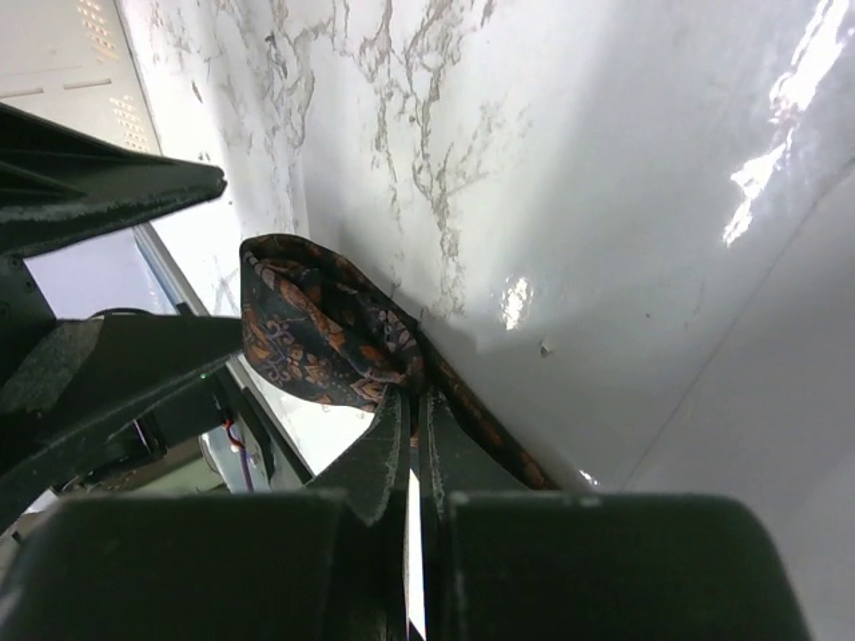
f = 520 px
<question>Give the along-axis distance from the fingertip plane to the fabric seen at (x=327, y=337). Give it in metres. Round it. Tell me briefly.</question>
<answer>Close to 0.01 metres.</answer>
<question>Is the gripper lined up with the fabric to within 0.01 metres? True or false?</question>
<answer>False</answer>
